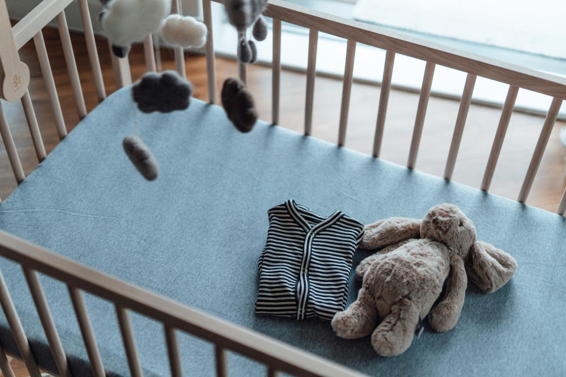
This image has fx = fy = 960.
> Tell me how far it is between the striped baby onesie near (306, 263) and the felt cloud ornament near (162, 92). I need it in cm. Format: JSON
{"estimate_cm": 49.0}
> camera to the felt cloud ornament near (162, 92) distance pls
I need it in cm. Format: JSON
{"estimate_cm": 130.7}
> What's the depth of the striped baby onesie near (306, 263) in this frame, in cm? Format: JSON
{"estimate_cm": 166.8}
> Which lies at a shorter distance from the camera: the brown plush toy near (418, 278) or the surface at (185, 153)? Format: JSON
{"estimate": "brown plush toy near (418, 278)"}
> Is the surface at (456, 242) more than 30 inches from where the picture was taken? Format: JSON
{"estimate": true}
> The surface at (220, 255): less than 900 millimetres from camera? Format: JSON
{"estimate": false}
